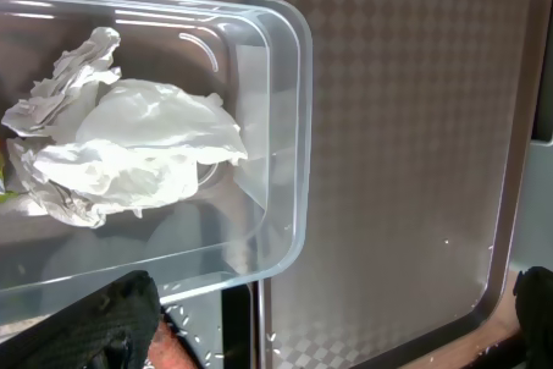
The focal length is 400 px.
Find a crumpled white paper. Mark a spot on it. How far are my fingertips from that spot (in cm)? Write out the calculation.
Where the fingertips would meet: at (329, 290), depth ≈ 9.5 cm
Crumpled white paper: at (137, 142), depth ≈ 18.6 cm
Forward = object depth − fingertip depth = 18.6 − 9.5 = 9.1 cm
Right of the fingertips ≈ -9.2 cm
Down from the fingertips ≈ -3.7 cm
Straight-line distance = √(forward² + right² + down²) = √(9.1² + (-9.2)² + (-3.7)²) = 13.5 cm
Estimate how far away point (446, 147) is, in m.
0.376
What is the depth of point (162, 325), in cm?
26.1
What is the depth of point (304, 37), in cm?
17.6
